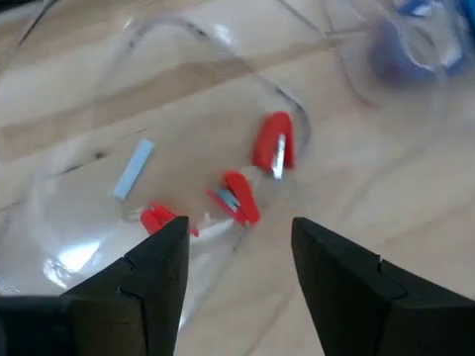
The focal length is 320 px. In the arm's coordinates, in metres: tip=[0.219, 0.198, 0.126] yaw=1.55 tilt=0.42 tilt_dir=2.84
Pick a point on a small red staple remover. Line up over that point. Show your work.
Small red staple remover: pixel (233, 196)
Where the gripper would land: (206, 216)
Offset right in the image ≈ 0.019 m
Offset up in the image ≈ 0.015 m
Image right, in the arm's axes = (cos(yaw), sin(yaw)) = (cos(1.55), sin(1.55)) = (0.021, 1.000)
Image up, in the arm's axes = (-sin(yaw), cos(yaw)) = (-1.000, 0.021)
Move = offset right × image right + offset up × image up = 0.019 × (0.021, 1.000) + 0.015 × (-1.000, 0.021) = (-0.015, 0.019) m
Target = tip + move = (0.219, 0.198) + (-0.015, 0.019) = (0.204, 0.217) m
Length of the move = √((-0.015)² + 0.019²) = 0.024 m
Lined up to begin with (within 0.02 m)? 0.024 ≥ 0.02, so no
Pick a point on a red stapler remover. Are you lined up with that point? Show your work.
Red stapler remover: pixel (272, 158)
Where the gripper would land: (206, 216)
Offset right in the image ≈ 0.047 m
Offset up in the image ≈ 0.042 m
Image right, in the arm's axes = (cos(yaw), sin(yaw)) = (cos(1.55), sin(1.55)) = (0.021, 1.000)
Image up, in the arm's axes = (-sin(yaw), cos(yaw)) = (-1.000, 0.021)
Move = offset right × image right + offset up × image up = 0.047 × (0.021, 1.000) + 0.042 × (-1.000, 0.021) = (-0.041, 0.048) m
Target = tip + move = (0.219, 0.198) + (-0.041, 0.048) = (0.178, 0.246) m
Length of the move = √((-0.041)² + 0.048²) = 0.063 m
Lined up (within 0.02 m)? 0.063 ≥ 0.02, so no
